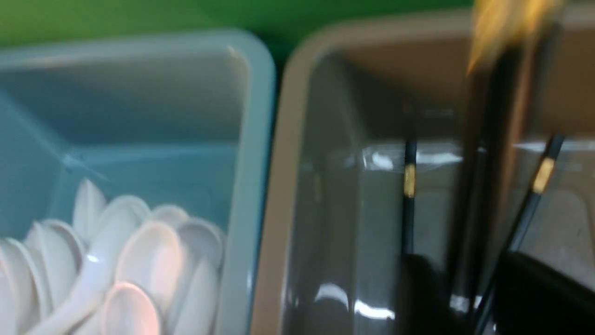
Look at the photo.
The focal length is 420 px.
distance from camera to the surface at x=103, y=317 ... 0.215 m
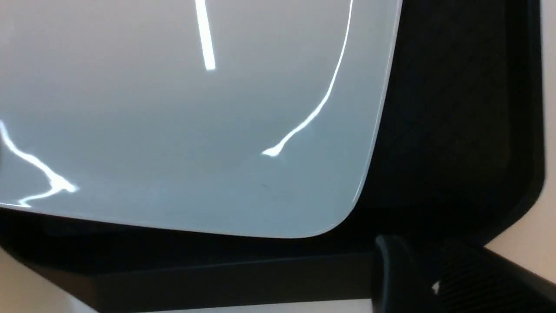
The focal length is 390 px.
distance from camera to the surface at x=208, y=144 ... 0.222 m
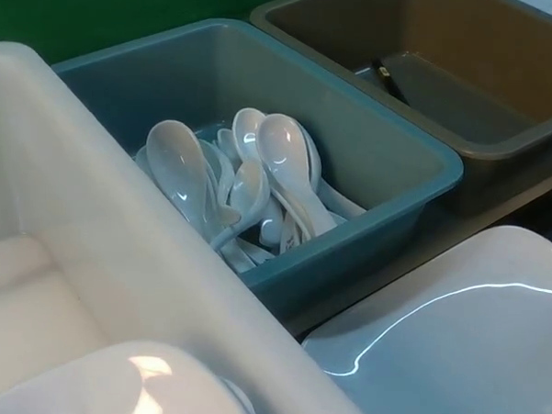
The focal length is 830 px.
distance from camera to the surface at x=546, y=80 ... 0.774 m
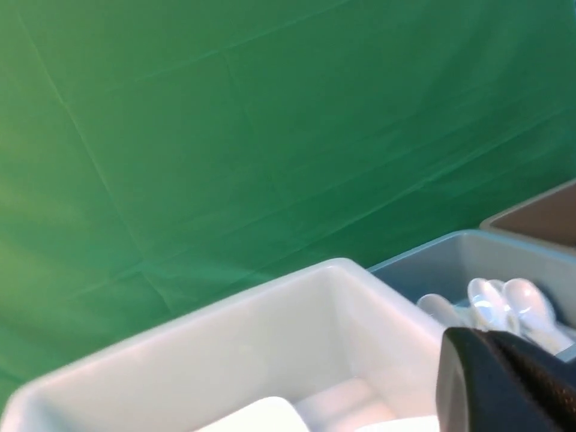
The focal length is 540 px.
distance from camera to the surface at x=161, y=207 ... 0.617 m
